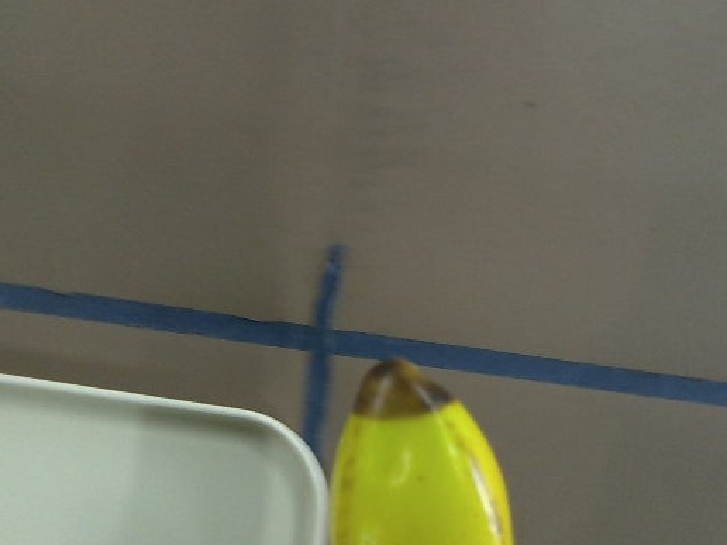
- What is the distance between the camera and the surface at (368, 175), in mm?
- roughly 269 mm
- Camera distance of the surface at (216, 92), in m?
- roughly 0.269 m
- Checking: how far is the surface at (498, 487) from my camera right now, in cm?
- roughly 14.1 cm
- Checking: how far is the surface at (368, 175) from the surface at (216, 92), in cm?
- roughly 7.1 cm
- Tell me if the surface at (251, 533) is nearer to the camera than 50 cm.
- yes
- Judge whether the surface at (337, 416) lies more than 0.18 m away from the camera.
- yes
